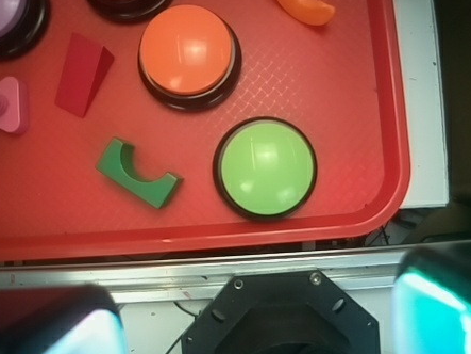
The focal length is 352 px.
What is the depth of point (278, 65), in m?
0.319
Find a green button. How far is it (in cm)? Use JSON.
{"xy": [265, 169], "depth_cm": 26.9}
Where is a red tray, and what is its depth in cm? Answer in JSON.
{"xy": [358, 187], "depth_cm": 31.5}
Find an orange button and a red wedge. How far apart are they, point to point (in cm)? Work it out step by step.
Orange button: at (189, 57), depth ~ 28.0 cm
Red wedge: at (80, 76), depth ~ 30.8 cm
Offset in the image plane ~ 10.4 cm
Depth offset = 30.8 - 28.0 = 2.8 cm
Straight-line distance = sqrt(offset in the image plane**2 + depth offset**2) = sqrt(10.4**2 + 2.8**2) = 10.8 cm
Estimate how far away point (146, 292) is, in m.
0.306
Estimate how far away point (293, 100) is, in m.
0.318
